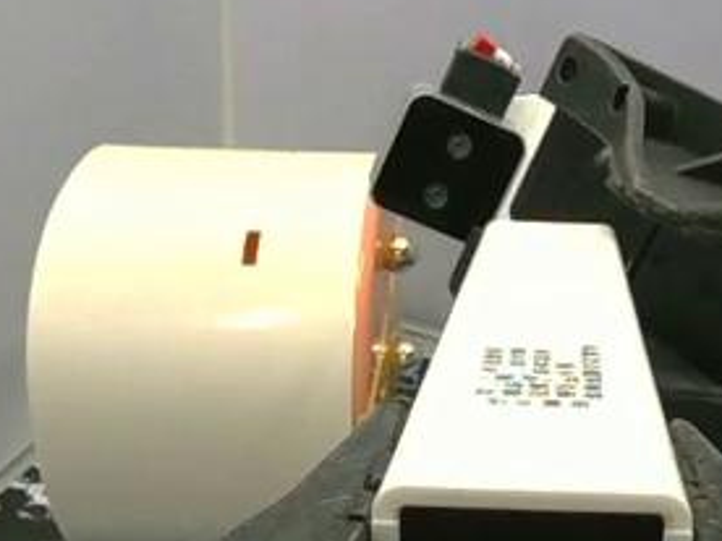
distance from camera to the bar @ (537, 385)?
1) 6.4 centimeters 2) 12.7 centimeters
2)

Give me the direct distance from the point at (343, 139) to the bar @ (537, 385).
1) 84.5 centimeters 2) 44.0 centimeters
1)

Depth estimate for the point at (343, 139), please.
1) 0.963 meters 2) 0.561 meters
1)

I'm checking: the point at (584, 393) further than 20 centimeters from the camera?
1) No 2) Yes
1)

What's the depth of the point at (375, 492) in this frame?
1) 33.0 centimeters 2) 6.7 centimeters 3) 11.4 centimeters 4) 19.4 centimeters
3)

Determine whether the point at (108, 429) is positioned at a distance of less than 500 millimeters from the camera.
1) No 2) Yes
1)

